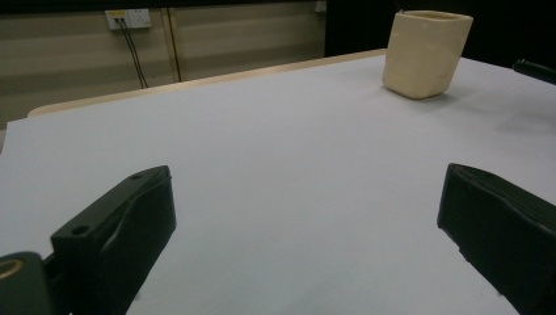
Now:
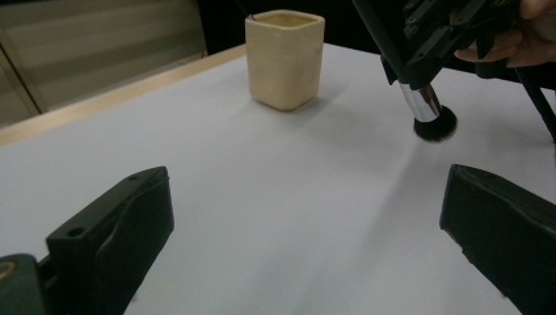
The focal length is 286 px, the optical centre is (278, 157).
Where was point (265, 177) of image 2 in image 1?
[394, 139]
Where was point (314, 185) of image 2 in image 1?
[440, 152]
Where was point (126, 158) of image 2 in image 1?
[280, 107]
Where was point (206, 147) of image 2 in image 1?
[342, 111]
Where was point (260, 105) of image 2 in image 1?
[389, 92]
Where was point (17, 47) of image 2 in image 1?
[182, 41]
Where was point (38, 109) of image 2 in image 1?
hidden
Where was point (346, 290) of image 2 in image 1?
hidden
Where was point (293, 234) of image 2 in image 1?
[419, 178]
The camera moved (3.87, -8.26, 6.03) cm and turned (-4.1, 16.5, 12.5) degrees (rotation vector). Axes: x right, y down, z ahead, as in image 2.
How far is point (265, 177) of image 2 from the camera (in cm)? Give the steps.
In image 1: (394, 139)
Lens distortion: small
With the camera's turn undone = (394, 139) rotated by (4.1, -16.5, -12.5) degrees = (299, 106)
Shift in y = 106 - 177 = -71 px
Pixels from centre = 106 - 157 = -51 px
Depth = (focal length * move down - pixels from centre * move ahead) / shift = (286 * (-8.26) - (-51) * 6.03) / (-71) = (-2362.36 - (-307.53)) / (-71) = -2054.83 / (-71) = 28.9 cm
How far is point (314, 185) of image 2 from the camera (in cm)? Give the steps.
In image 1: (440, 152)
Lens distortion: small
With the camera's turn undone = (440, 152) rotated by (4.1, -16.5, -12.5) degrees = (339, 110)
Shift in y = 110 - 185 = -75 px
Pixels from centre = 110 - 157 = -47 px
Depth = (focal length * move down - pixels from centre * move ahead) / shift = (286 * (-8.26) - (-47) * 6.03) / (-75) = (-2362.36 - (-283.41)) / (-75) = -2078.95 / (-75) = 27.7 cm
